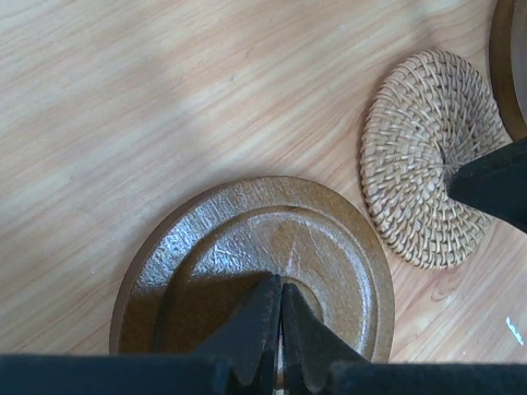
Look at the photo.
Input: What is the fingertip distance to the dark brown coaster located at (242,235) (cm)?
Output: approx. 2.3 centimeters
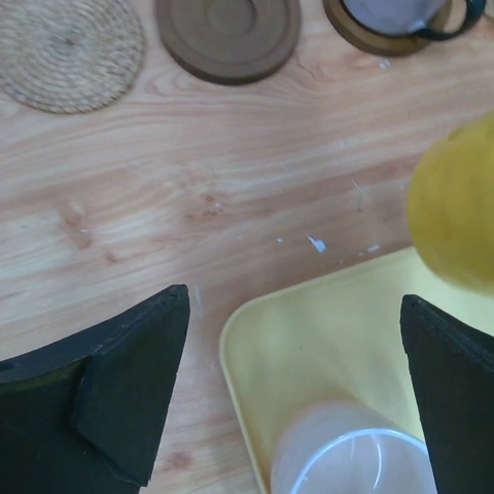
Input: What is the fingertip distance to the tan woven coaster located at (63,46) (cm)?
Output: approx. 26.8 centimeters
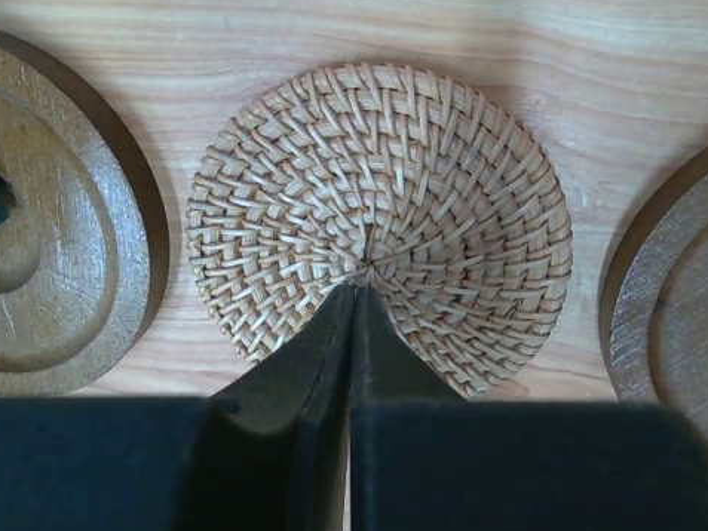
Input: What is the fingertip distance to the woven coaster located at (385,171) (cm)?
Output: approx. 3.5 centimeters
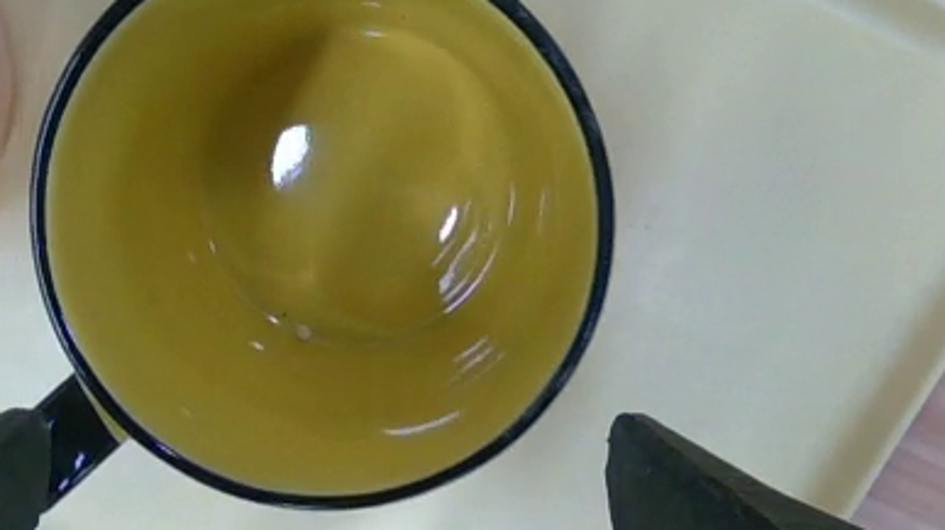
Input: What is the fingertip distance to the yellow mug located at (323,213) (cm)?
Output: approx. 8.4 centimeters
